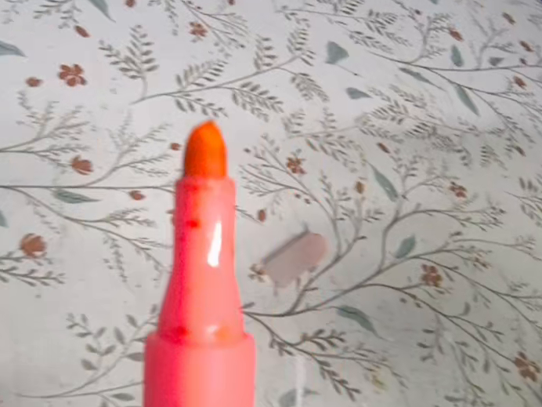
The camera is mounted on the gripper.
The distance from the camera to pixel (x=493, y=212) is 0.418 m.
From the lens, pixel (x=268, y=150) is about 0.339 m away.
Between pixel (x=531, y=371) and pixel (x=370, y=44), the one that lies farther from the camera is pixel (x=370, y=44).
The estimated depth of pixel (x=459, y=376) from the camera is 0.309 m.
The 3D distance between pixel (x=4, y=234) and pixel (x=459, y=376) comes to 0.253 m.
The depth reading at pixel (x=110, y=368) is 0.210 m.
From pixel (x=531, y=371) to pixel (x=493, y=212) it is 0.118 m.
